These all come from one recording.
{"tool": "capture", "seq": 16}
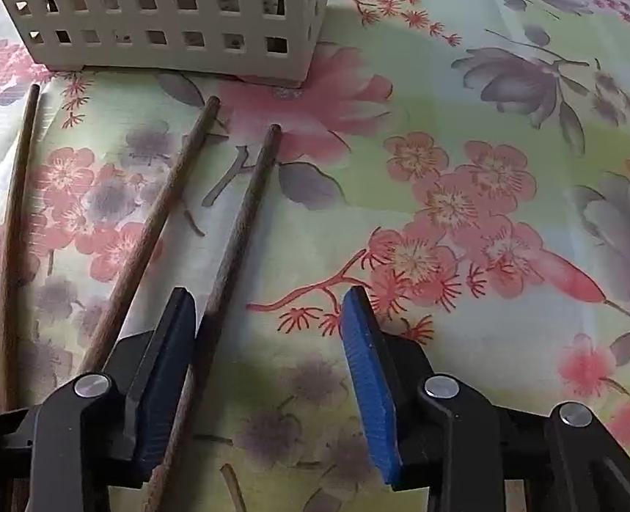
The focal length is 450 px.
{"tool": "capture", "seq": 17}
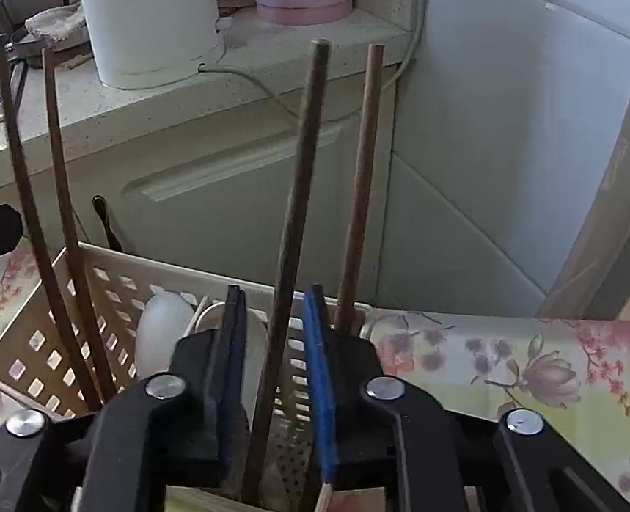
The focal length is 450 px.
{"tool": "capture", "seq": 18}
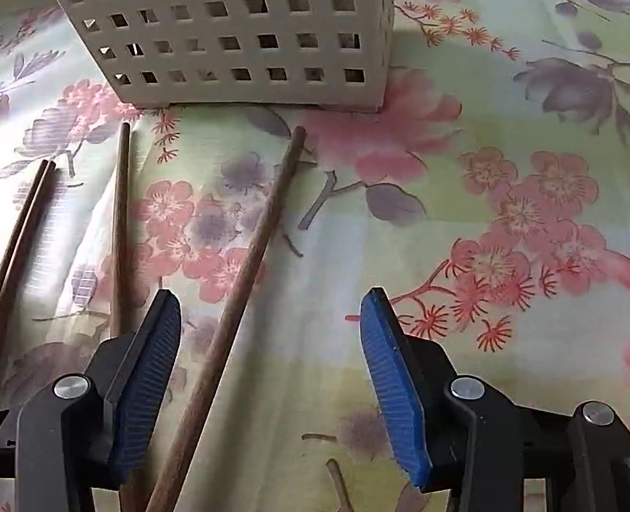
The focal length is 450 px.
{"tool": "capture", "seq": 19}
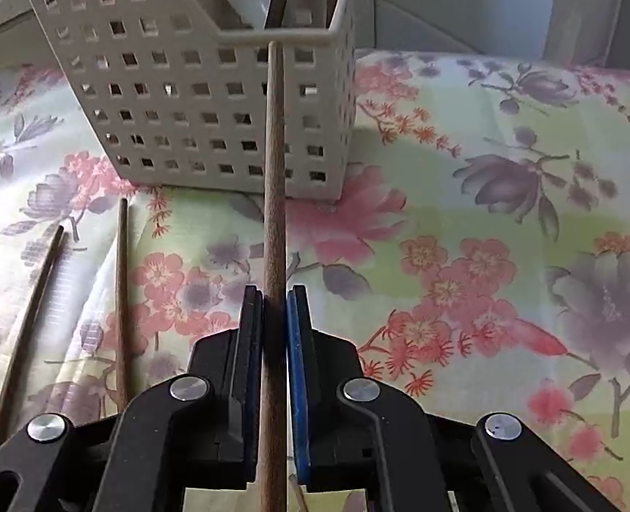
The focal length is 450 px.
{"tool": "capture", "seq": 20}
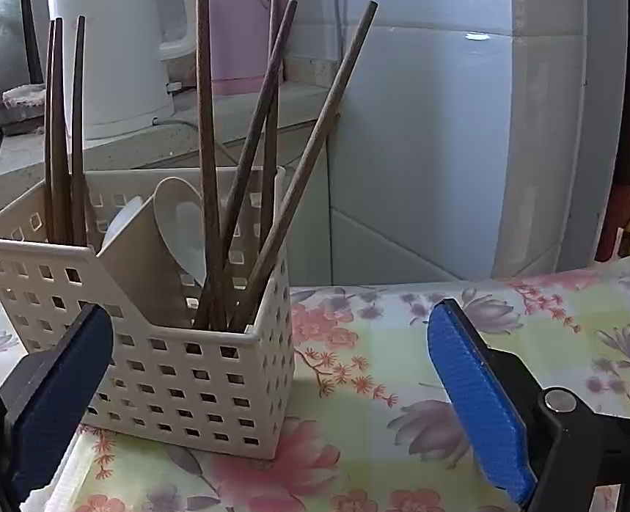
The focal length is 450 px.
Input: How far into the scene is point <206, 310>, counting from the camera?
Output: 22.3 cm
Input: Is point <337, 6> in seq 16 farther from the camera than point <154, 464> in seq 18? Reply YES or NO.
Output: YES
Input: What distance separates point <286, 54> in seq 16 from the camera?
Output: 16.0 cm
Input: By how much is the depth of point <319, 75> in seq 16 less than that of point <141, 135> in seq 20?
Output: 31.2 cm
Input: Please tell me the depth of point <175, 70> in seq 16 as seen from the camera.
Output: 18.2 cm
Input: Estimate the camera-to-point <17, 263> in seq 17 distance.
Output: 38.5 cm
